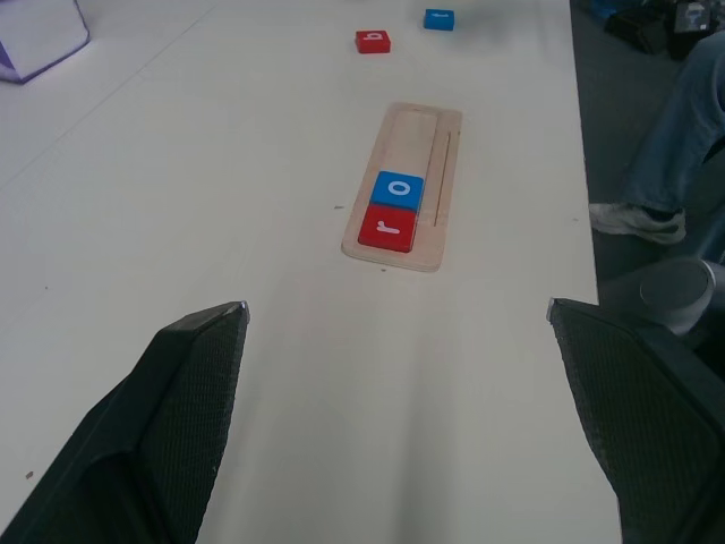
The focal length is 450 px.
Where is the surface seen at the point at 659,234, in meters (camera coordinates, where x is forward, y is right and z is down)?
(1.089, 0.734, -0.098)

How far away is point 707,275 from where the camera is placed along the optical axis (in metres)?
0.35

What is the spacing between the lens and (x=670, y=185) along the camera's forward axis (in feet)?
3.30

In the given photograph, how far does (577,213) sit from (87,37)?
1.453 ft

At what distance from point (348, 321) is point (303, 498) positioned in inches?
3.45

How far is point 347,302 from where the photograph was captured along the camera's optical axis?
242 mm

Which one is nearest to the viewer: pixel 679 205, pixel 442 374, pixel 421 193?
pixel 442 374

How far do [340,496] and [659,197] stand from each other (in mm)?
1135

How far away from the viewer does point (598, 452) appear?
0.08 m

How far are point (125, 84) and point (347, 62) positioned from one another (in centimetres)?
18.6

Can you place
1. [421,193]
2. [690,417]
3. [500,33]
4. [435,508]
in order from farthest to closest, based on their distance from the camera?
1. [500,33]
2. [421,193]
3. [435,508]
4. [690,417]

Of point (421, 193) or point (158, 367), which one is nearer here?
point (158, 367)

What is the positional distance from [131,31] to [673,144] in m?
1.06

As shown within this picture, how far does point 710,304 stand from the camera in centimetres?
35.4

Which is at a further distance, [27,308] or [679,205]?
[679,205]

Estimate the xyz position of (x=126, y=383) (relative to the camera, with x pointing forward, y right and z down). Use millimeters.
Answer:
(67, -35, 17)

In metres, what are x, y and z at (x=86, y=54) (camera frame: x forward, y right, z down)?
(0.392, -0.245, -0.195)

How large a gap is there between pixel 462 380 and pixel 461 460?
0.04 metres

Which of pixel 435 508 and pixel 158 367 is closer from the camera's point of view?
pixel 158 367

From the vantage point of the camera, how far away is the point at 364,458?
19.4 cm

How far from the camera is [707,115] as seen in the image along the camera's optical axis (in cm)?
91.3

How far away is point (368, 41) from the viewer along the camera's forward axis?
398 millimetres

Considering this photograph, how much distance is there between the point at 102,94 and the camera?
0.35 meters
